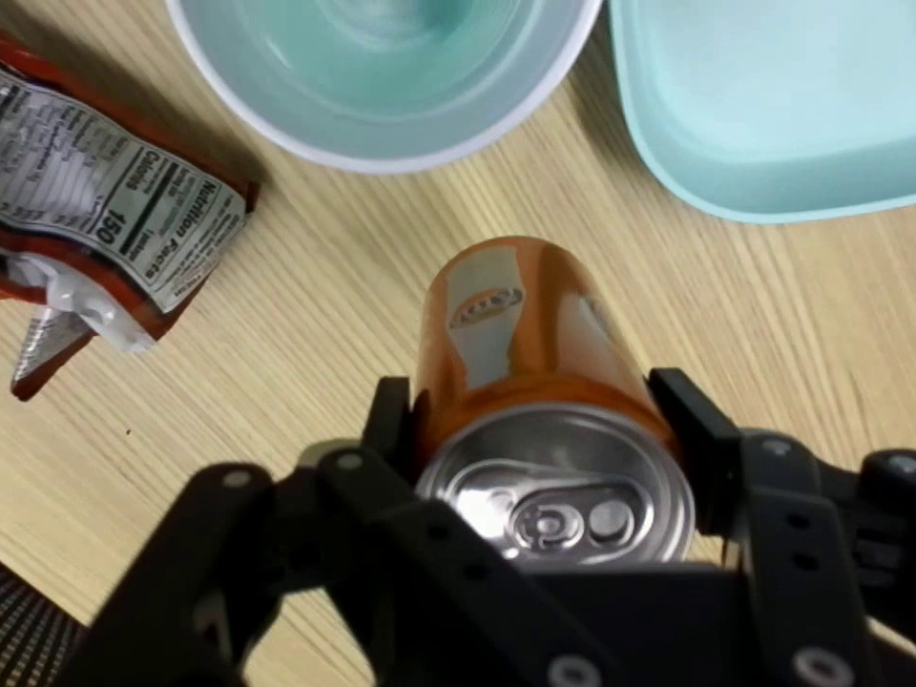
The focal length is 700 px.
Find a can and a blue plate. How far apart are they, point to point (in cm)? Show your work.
Can: at (544, 437), depth ≈ 12.9 cm
Blue plate: at (816, 106), depth ≈ 26.6 cm
Difference across the image ≈ 17.0 cm
Depth difference = 26.6 − 12.9 = 13.7 cm
Total distance = √(difference across the image² + depth difference²) = √(17.0² + 13.7²) = 21.8 cm
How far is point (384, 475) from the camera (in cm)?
11.5
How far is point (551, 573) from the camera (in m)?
0.09
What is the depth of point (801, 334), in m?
0.31
